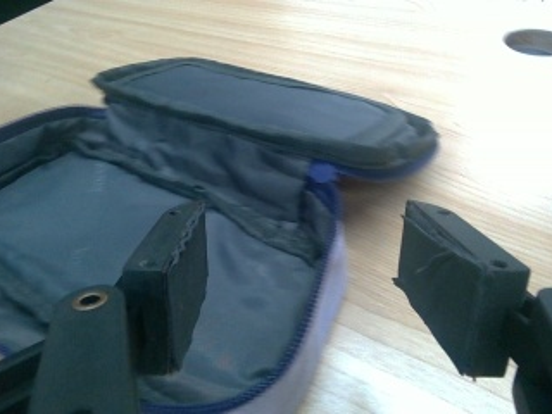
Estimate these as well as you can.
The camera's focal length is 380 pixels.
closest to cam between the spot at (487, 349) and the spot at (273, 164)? The spot at (487, 349).
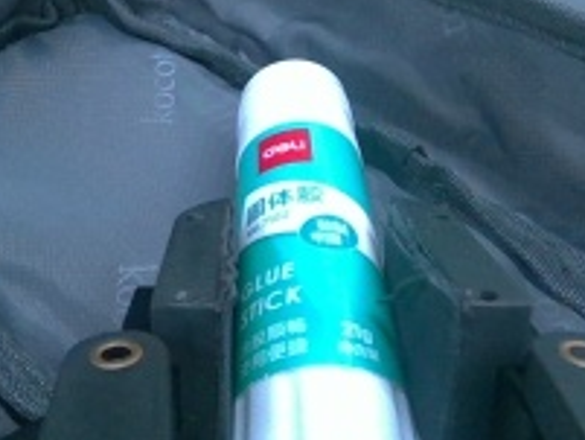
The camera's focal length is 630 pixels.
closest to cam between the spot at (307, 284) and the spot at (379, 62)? The spot at (307, 284).
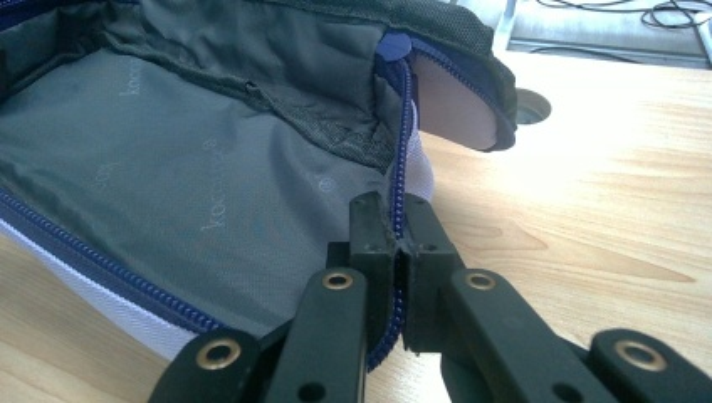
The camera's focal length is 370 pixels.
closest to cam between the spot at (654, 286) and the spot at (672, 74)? The spot at (654, 286).
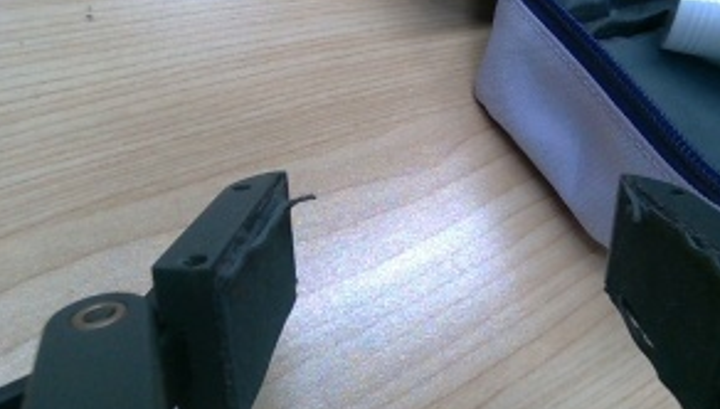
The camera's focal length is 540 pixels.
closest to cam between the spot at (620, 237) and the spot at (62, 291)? The spot at (620, 237).
